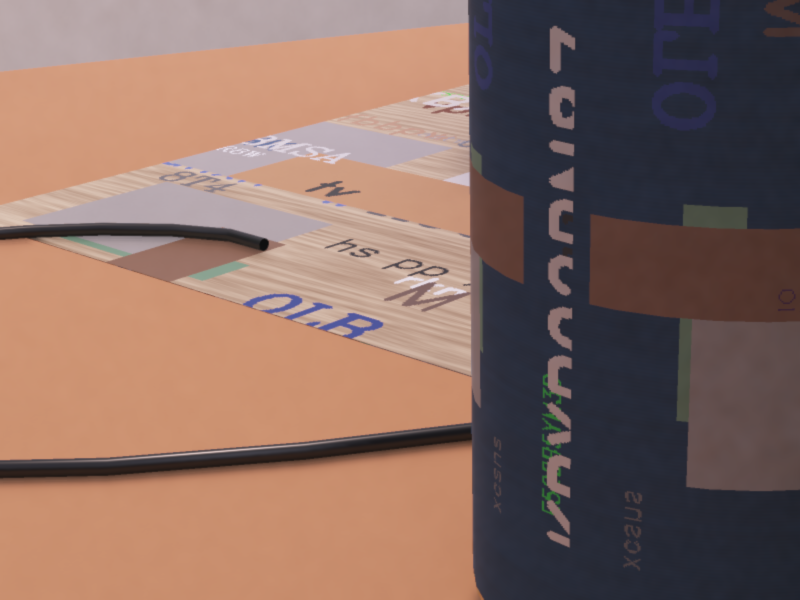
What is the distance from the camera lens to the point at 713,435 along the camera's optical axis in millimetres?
227

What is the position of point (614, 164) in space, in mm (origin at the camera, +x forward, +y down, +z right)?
(221, -17, 26)

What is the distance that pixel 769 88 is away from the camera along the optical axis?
21.2 cm

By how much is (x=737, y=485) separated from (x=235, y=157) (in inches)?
12.88

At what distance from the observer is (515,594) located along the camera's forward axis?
25.4 centimetres

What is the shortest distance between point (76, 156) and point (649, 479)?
1.124 ft

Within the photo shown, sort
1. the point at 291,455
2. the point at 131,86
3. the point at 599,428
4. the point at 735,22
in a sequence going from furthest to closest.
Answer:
the point at 131,86 → the point at 291,455 → the point at 599,428 → the point at 735,22

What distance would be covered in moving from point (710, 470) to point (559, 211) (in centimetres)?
3.8

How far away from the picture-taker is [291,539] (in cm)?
29.6

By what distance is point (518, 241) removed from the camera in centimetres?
23.6

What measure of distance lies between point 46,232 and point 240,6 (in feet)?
13.937

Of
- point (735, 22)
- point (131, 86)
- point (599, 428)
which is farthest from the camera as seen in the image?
point (131, 86)

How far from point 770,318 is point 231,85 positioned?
0.433m

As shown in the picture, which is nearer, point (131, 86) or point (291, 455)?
point (291, 455)

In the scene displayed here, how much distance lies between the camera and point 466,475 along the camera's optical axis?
12.54 inches

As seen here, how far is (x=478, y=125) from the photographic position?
0.243 meters

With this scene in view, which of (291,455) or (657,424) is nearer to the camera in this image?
(657,424)

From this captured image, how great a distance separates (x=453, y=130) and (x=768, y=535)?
1.125ft

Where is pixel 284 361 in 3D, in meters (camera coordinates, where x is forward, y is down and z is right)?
(0.374, 0.013, -0.024)

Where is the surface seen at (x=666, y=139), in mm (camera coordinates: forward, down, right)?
(216, -19, 32)

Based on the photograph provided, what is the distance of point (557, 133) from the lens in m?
0.225

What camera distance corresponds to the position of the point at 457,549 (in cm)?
29.1

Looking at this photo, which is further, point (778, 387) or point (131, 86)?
point (131, 86)
